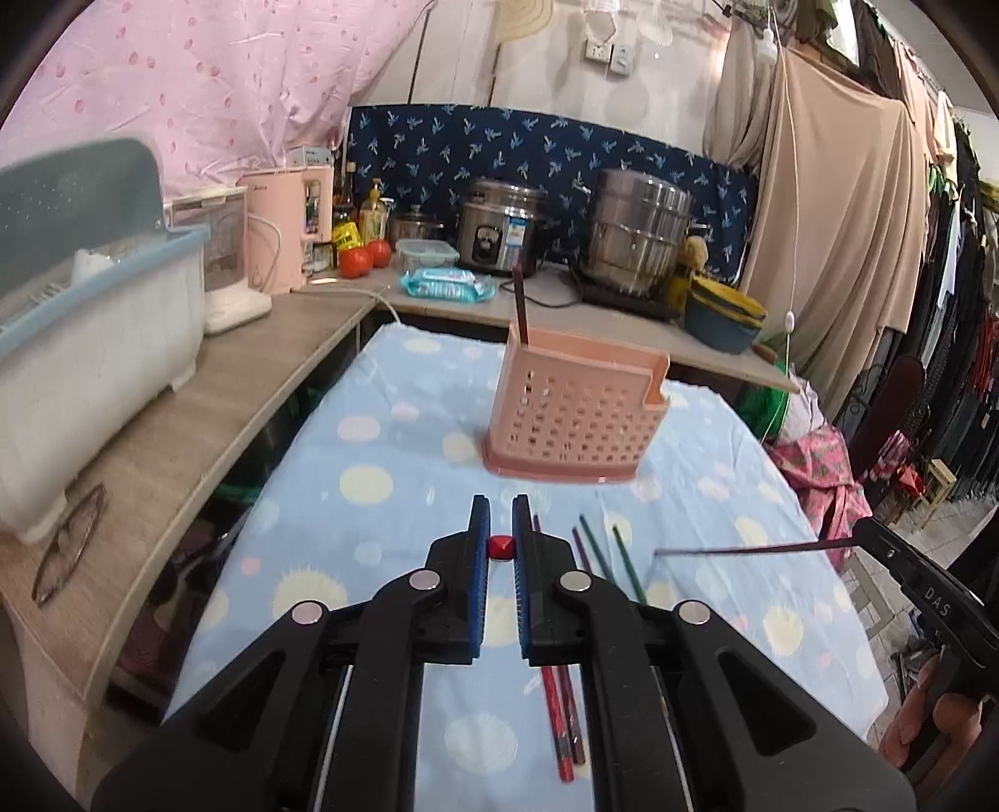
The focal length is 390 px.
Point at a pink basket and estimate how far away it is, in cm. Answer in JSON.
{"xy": [575, 411], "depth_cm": 37.1}
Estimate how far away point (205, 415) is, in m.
0.321
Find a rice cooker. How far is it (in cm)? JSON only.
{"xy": [499, 227], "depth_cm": 92.9}
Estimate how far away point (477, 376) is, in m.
0.570
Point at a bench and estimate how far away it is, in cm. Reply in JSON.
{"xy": [206, 425], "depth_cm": 31.0}
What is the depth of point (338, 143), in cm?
101.4
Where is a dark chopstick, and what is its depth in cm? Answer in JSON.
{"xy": [749, 550], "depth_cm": 35.9}
